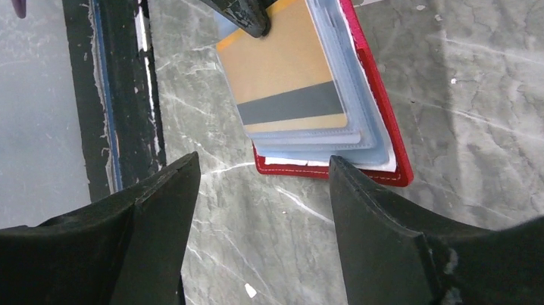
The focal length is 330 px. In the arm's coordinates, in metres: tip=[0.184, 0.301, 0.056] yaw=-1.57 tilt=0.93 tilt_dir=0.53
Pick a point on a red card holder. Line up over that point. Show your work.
Red card holder: pixel (399, 178)
Spot straight below the gripper: (289, 154)
Gap right in the picture: about 0.056 m
Gap up in the picture: about -0.001 m
Picture right, in the arm's axes = (cos(yaw), sin(yaw)) = (cos(-1.57), sin(-1.57)) = (0.001, -1.000)
Picture up, in the arm's axes = (-sin(yaw), cos(yaw)) = (1.000, 0.001)
Move = gap right * picture right + gap up * picture up = 0.056 * (0.001, -1.000) + (-0.001) * (1.000, 0.001) = (-0.001, -0.056) m
Goal = tip + move = (0.184, 0.301) + (-0.001, -0.056) = (0.183, 0.245) m
Distance to move = sqrt((-0.001)^2 + (-0.056)^2) = 0.056 m
Lined up before moving (within 0.02 m)? 0.056 >= 0.02, so no
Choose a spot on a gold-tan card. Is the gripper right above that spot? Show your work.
Gold-tan card: pixel (276, 64)
Spot straight below the gripper: (289, 154)
Gap right in the picture: about 0.006 m (as if seen from straight overhead; perspective puts the point's pixel left of the landing spot)
Gap up in the picture: about 0.044 m
Picture right, in the arm's axes = (cos(yaw), sin(yaw)) = (cos(-1.57), sin(-1.57)) = (0.001, -1.000)
Picture up, in the arm's axes = (-sin(yaw), cos(yaw)) = (1.000, 0.001)
Move = gap right * picture right + gap up * picture up = 0.006 * (0.001, -1.000) + 0.044 * (1.000, 0.001) = (0.044, -0.006) m
Goal = tip + move = (0.184, 0.301) + (0.044, -0.006) = (0.228, 0.295) m
Distance to move = sqrt(0.044^2 + (-0.006)^2) = 0.044 m
Lined up (within 0.02 m)? 0.044 >= 0.02, so no
